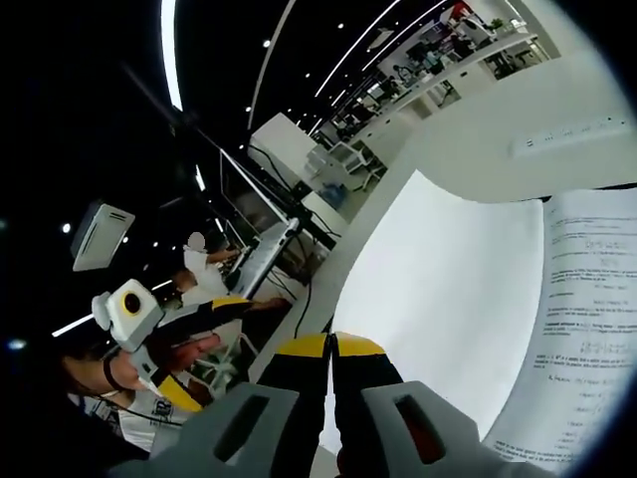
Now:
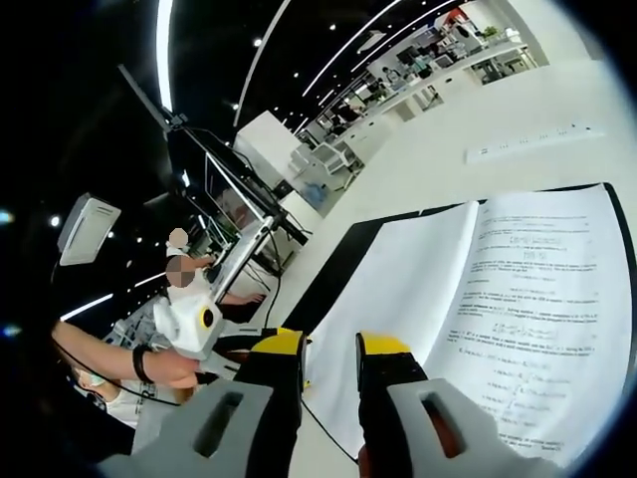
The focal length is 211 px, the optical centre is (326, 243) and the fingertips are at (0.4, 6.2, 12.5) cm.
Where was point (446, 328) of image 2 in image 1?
[532, 351]
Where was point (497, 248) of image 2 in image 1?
[575, 254]
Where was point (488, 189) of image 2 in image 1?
[541, 186]
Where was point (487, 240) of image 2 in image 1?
[563, 245]
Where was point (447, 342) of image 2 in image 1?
[535, 368]
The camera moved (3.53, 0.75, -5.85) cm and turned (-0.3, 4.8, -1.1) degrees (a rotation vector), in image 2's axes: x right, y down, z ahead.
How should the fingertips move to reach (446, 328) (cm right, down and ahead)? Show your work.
Match in image 1: (532, 351)
Lens distortion: too large to triangulate
Depth ≈ 14.7 cm
Right of the camera ≈ 10.1 cm
Down from the camera ≈ 7.2 cm
Offset = (right, down, depth) − fingertips = (10.1, 7.2, 14.7) − (0.4, 6.2, 12.5) = (9.7, 1.0, 2.2) cm
If I closed now, would that point be between the fingertips? no
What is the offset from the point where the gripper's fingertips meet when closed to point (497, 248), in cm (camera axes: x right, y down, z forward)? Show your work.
Match in image 1: (575, 254)
Lens distortion: too large to triangulate
Depth ≈ 14.9 cm
Right of the camera ≈ 15.9 cm
Down from the camera ≈ 0.5 cm
Offset = (right, down, depth) − fingertips = (15.9, 0.5, 14.9) − (0.4, 6.2, 12.5) = (15.5, -5.7, 2.4) cm
If I closed now, would that point be between the fingertips? no
